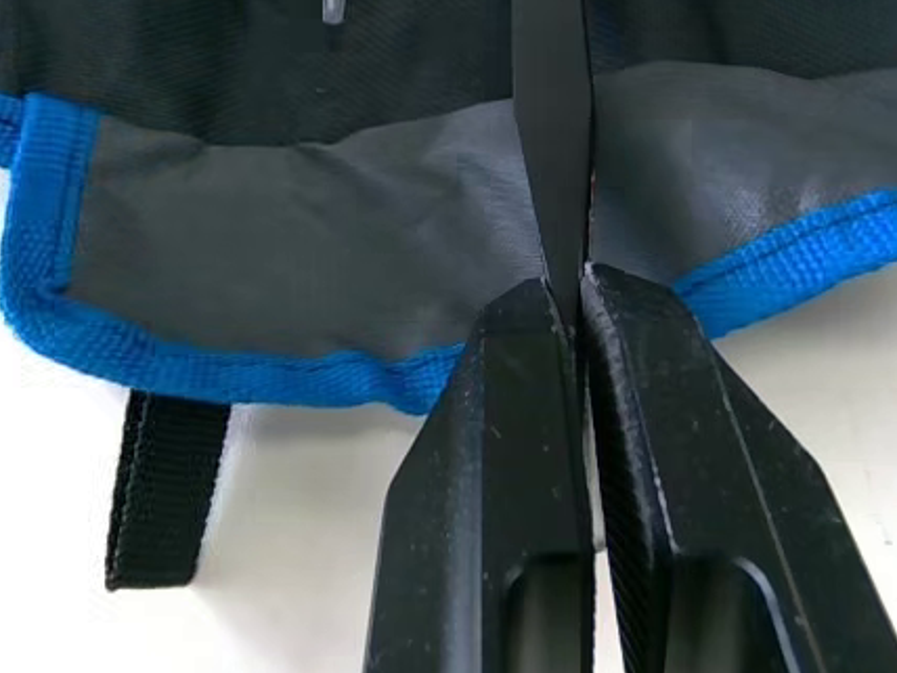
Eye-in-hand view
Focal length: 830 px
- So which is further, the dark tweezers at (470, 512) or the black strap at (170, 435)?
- the black strap
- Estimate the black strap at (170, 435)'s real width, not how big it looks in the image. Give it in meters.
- approx. 0.013 meters
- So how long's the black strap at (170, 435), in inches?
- approx. 1.1 inches
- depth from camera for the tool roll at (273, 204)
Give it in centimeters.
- approx. 13.8 centimeters
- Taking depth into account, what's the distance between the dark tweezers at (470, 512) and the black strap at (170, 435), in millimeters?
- approx. 79 millimeters
